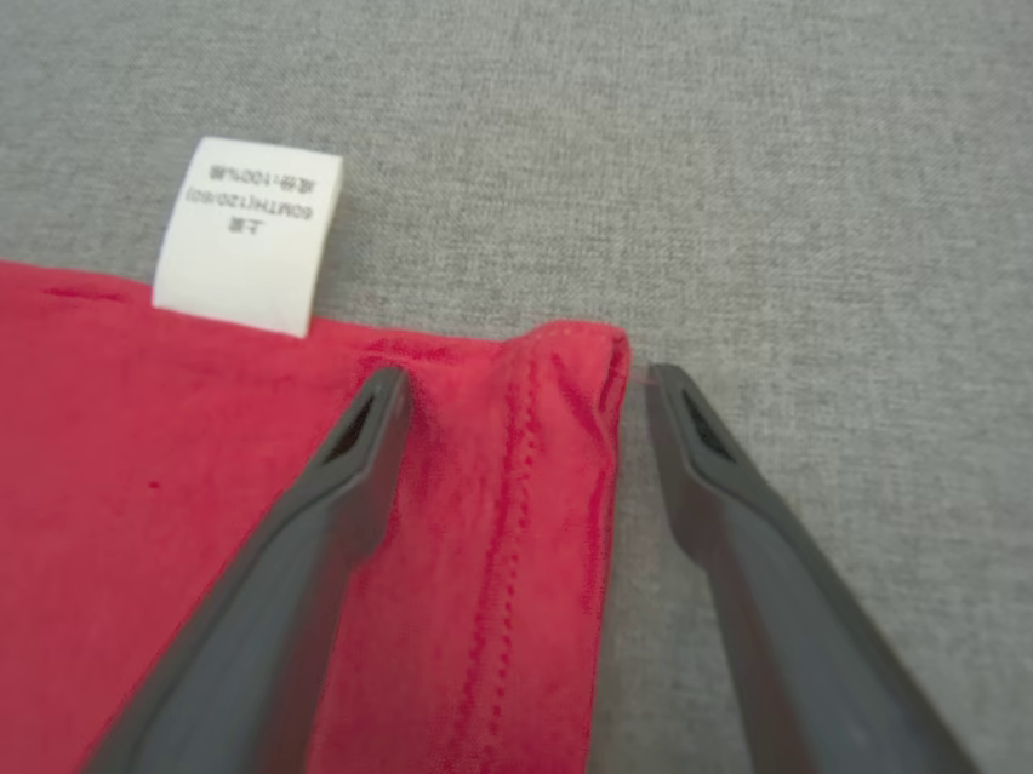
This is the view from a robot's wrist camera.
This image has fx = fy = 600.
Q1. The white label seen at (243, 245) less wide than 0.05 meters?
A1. Yes

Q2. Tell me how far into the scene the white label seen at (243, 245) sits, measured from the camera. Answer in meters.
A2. Approximately 0.102 meters

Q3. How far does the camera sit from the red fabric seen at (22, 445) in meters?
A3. Approximately 0.100 meters

